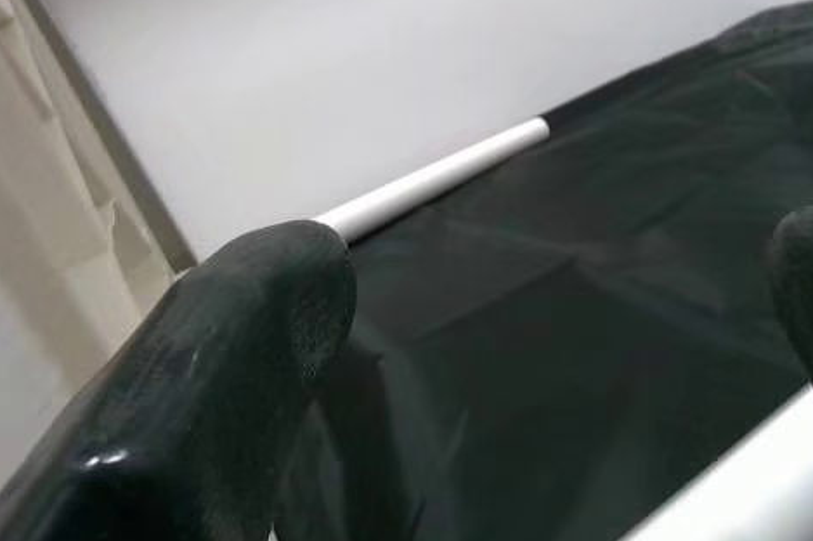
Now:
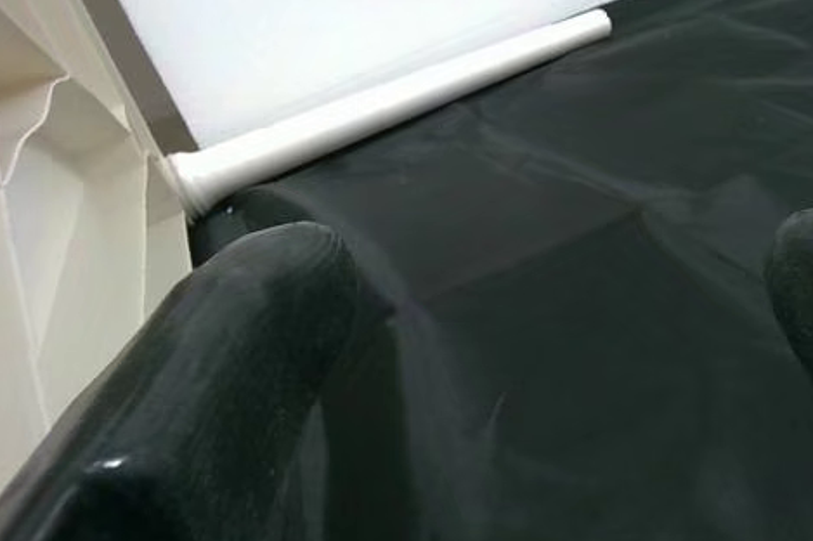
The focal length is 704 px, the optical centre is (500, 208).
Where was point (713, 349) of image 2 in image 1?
[628, 339]
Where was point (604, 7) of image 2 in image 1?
[542, 115]
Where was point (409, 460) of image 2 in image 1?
[405, 452]
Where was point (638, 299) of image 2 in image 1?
[573, 317]
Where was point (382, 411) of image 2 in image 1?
[380, 426]
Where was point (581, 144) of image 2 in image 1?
[527, 221]
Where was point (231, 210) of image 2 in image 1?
hidden
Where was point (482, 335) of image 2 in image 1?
[455, 363]
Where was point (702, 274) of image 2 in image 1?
[621, 293]
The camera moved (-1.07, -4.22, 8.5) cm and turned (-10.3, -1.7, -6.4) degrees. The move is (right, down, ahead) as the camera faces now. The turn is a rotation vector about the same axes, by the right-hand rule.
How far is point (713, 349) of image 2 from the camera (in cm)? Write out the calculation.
Same point in image 1: (628, 339)
Lens distortion: small
Corrected for the turn = (628, 339) rotated by (10.3, 1.7, 6.4) degrees = (639, 226)
Disparity in y = 226 - 349 = -123 px
Pixels from centre = 226 - 208 = 18 px
Depth = (focal length * move down - pixels from centre * move ahead) / disparity = (704 * (-4.22) - 18 * 8.5) / (-123) = (-2970.88 - 153) / (-123) = -3123.88 / (-123) = 25.4 cm
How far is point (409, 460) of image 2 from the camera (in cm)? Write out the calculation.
Same point in image 1: (405, 452)
Lens distortion: small
Corrected for the turn = (405, 452) rotated by (10.3, 1.7, 6.4) degrees = (411, 307)
Disparity in y = 307 - 460 = -153 px
Pixels from centre = 307 - 208 = 99 px
Depth = (focal length * move down - pixels from centre * move ahead) / disparity = (704 * (-4.22) - 99 * 8.5) / (-153) = (-2970.88 - 841.5) / (-153) = -3812.38 / (-153) = 24.9 cm
